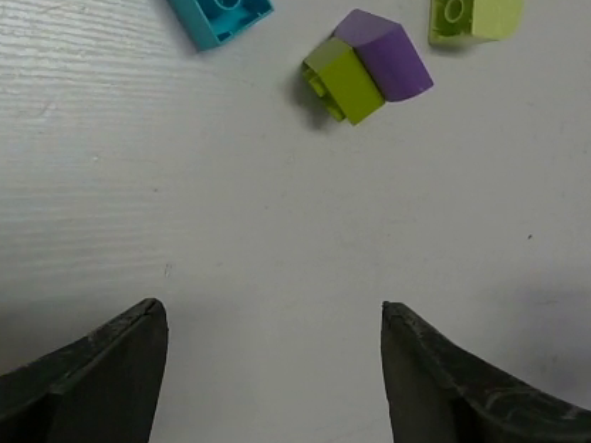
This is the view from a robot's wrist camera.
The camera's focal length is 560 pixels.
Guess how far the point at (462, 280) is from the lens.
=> 0.364 m
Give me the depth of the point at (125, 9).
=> 0.232 m
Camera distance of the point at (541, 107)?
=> 0.382 m
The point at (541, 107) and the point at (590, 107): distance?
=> 0.058 m
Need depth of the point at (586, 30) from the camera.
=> 0.396 m
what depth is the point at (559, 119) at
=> 0.395 m
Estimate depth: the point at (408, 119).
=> 0.321 m
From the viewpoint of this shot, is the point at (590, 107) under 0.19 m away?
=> no
